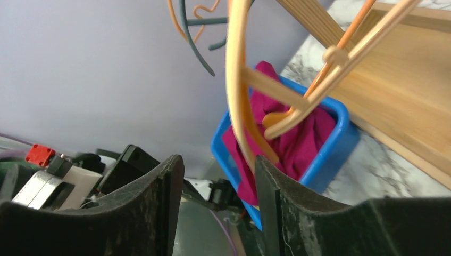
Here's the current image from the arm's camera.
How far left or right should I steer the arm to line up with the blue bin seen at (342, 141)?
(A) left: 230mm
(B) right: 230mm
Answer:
B
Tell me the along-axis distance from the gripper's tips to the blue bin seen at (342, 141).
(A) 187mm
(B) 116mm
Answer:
A
